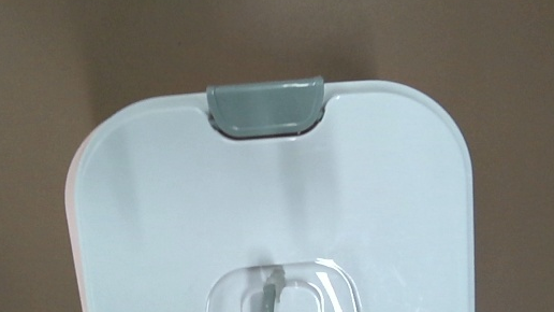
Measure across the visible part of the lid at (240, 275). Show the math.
Actual size: about 24.0 cm
Edges: (79, 278), (472, 271)
Size in pixels = sqrt((472 - 79)^2 + (278 - 271)^2) = 393 px
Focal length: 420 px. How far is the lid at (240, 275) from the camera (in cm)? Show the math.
Depth = focal length * actual size / size in pixels = 420 * 24.0 / 393 = 25.6 cm
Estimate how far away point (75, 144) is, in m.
0.388
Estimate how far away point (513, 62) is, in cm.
36.8
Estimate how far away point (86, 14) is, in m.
0.371
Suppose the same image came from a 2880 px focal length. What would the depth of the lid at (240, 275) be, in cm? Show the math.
Depth = focal length * actual size / size in pixels = 2880 * 24.0 / 393 = 175.9 cm
